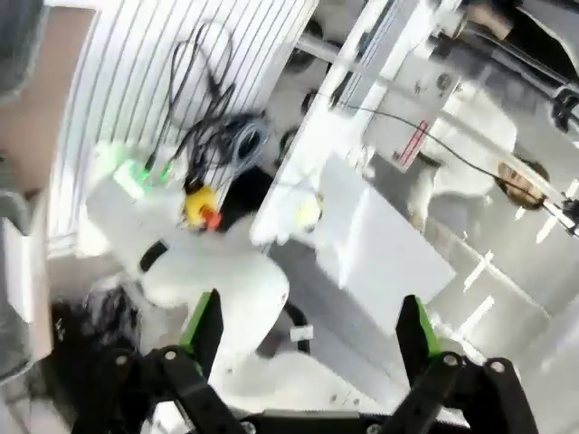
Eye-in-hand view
Question: distance camera the surface at (x=203, y=341)
Measure in centimeters.
Answer: 11.5cm

Question: What depth would a depth sensor at the camera report for the surface at (x=90, y=14) (centimeters)?
Answer: 23.3cm

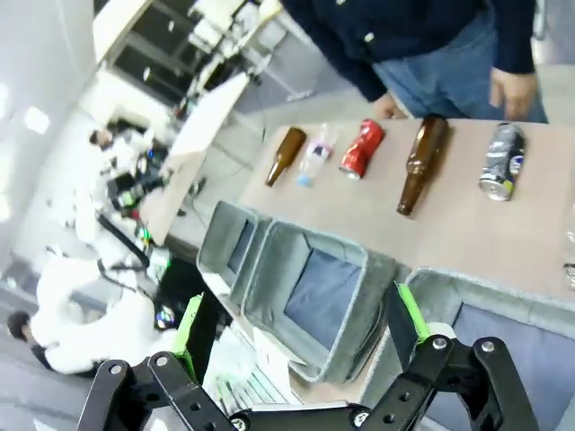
Question: distance camera the surface at (x=493, y=204)
Measure in centimeters.
Answer: 42.6cm

Question: What depth would a depth sensor at the camera report for the surface at (x=310, y=113) (centimeters)?
Answer: 300.8cm

